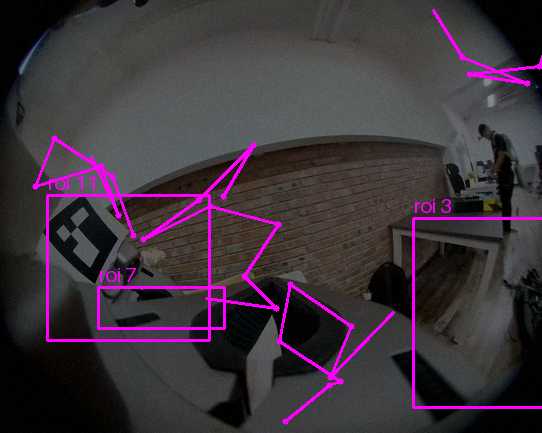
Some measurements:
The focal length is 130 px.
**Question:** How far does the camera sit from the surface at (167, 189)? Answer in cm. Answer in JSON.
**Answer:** {"result_cm": 73.9}

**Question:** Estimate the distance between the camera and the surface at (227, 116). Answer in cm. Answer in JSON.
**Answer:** {"result_cm": 62.1}

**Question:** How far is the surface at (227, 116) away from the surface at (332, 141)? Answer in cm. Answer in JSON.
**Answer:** {"result_cm": 67.4}

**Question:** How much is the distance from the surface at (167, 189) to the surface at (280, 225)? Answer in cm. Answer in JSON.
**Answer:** {"result_cm": 82.3}

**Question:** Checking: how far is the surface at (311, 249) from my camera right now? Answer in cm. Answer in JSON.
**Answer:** {"result_cm": 79.1}

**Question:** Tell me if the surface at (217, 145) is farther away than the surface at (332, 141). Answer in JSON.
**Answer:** {"result": false}

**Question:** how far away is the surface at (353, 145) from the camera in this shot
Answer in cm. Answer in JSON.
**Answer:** {"result_cm": 79.8}

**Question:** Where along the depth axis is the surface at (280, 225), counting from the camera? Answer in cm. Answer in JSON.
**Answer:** {"result_cm": 77.9}

